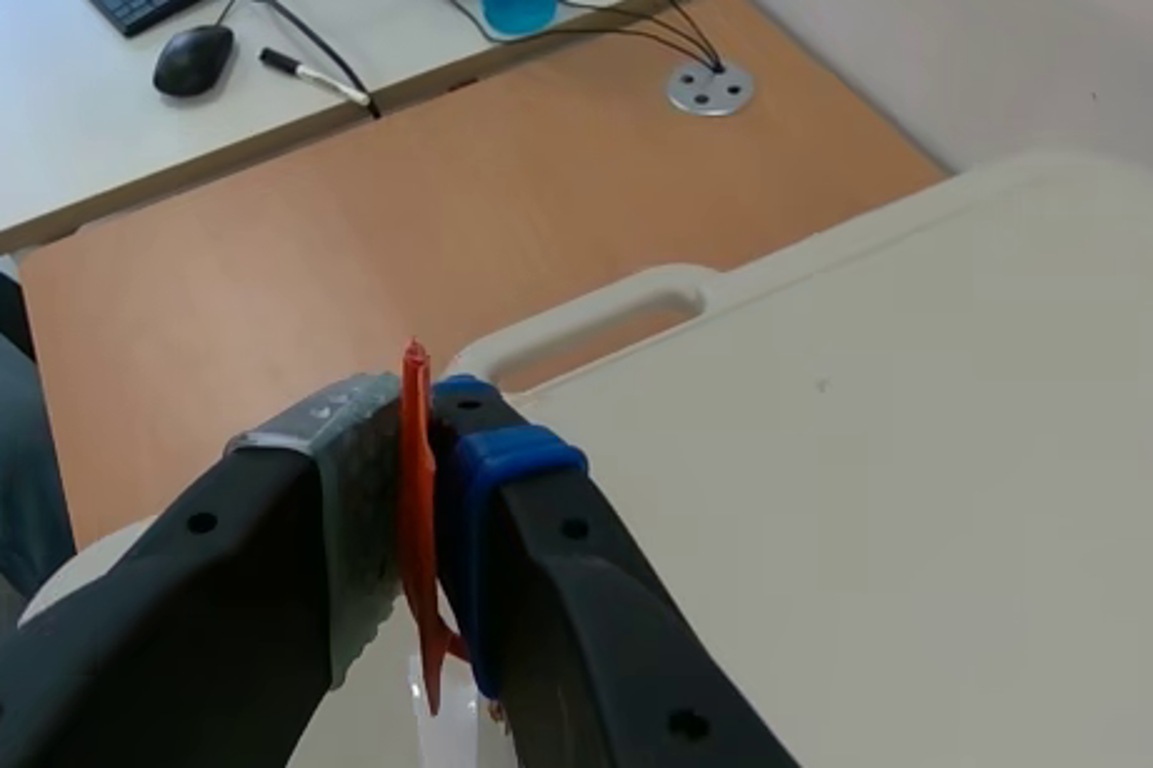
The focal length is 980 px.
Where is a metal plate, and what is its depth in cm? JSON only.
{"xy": [706, 93], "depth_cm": 84.8}
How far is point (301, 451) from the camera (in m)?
0.104
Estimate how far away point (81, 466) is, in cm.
69.0
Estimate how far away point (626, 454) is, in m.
0.392
